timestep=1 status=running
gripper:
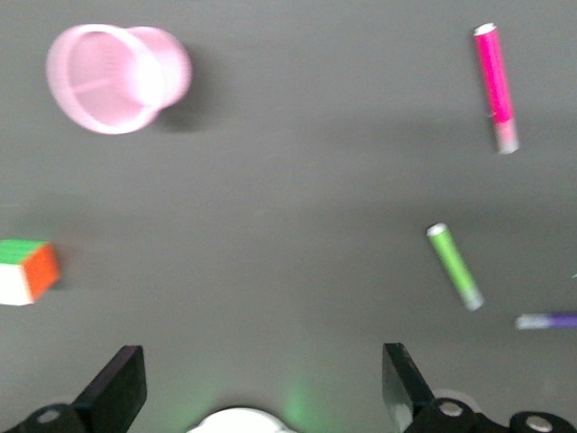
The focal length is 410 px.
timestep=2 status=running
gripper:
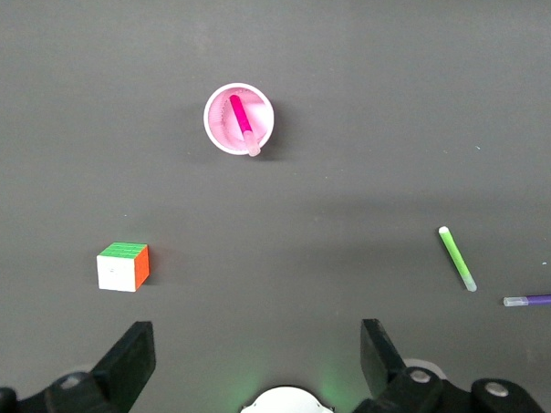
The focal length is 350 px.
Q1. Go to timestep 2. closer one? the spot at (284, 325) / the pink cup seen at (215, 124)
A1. The pink cup seen at (215, 124)

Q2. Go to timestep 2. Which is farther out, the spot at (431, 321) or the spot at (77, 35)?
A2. The spot at (431, 321)

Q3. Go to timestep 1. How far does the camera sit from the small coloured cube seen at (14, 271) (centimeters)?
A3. 50 centimeters

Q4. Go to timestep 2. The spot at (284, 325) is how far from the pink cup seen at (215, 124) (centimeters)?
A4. 39 centimeters

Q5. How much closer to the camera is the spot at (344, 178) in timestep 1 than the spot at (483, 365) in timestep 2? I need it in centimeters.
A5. 19 centimeters

